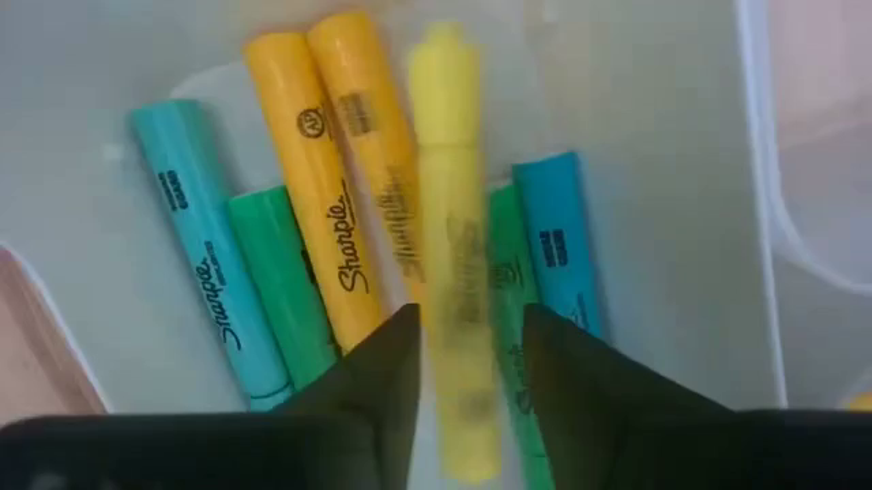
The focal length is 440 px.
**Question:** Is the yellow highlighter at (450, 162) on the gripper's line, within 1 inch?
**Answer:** no

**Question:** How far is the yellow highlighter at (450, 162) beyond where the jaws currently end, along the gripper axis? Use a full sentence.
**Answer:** For the fingertips to be even with the yellow highlighter at (450, 162), the arm must advance 13 millimeters.

